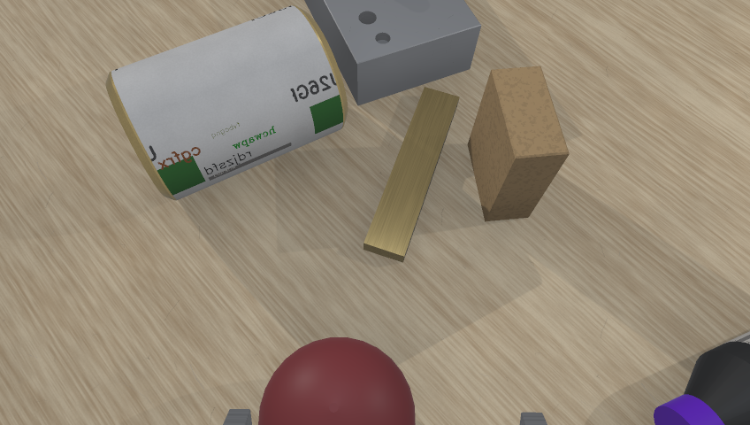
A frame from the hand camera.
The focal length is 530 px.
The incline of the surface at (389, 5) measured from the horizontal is 0 deg.
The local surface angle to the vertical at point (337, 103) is 17 deg.
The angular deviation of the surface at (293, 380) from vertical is 53 deg.
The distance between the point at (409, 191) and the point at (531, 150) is 3 inches.
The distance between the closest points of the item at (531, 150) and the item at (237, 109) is 3 inches.
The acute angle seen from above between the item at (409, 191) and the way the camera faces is 17 deg.
